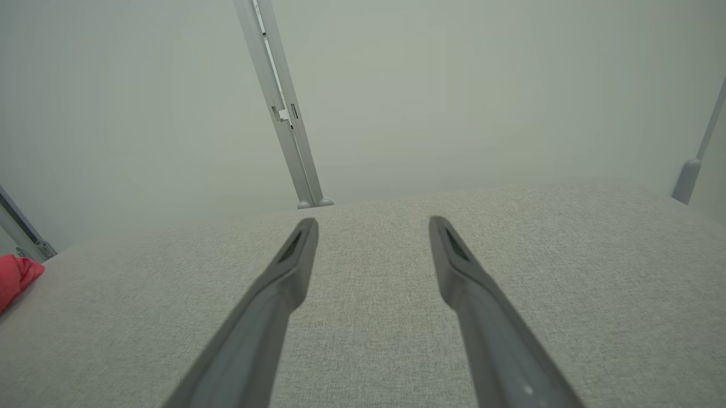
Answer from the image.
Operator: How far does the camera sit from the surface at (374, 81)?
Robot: 633 mm
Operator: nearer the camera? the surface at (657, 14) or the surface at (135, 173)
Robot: The surface at (657, 14)
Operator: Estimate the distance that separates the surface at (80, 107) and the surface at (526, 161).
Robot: 1164 mm
